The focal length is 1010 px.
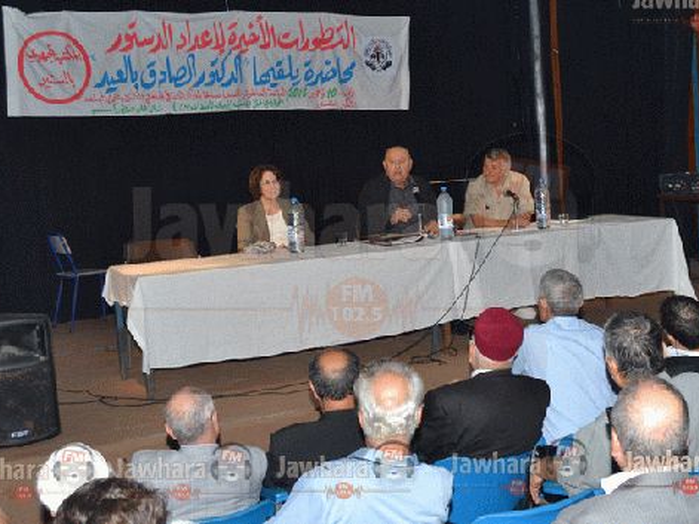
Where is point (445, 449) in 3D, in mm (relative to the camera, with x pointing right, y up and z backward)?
(258, -501, -2710)

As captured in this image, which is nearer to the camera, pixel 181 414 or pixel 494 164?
pixel 181 414

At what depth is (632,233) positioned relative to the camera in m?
6.15

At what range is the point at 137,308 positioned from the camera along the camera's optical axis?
16.0 feet

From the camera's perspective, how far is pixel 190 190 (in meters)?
8.00

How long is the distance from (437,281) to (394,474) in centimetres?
361

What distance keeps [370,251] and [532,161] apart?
4059 millimetres

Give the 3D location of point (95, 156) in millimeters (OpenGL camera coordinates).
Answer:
(-1904, 791, -7655)

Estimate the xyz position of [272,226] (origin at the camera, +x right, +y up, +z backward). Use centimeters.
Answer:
(-45, 21, -594)

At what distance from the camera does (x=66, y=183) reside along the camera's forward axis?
758cm

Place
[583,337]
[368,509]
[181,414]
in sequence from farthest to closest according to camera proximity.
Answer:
[583,337], [181,414], [368,509]

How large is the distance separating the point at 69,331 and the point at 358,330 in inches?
114

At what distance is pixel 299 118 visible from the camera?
8355 mm

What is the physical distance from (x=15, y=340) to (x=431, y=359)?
2399mm

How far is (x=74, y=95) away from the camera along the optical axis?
7414 millimetres

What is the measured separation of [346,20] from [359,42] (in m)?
0.21

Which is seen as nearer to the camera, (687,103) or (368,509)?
(368,509)

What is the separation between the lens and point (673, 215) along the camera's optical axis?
9395 mm

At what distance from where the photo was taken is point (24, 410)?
175 inches

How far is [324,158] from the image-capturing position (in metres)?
8.50

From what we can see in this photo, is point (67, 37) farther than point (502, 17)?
No

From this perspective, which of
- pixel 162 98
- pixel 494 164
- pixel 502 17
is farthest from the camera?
pixel 502 17

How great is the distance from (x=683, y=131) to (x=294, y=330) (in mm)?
5563
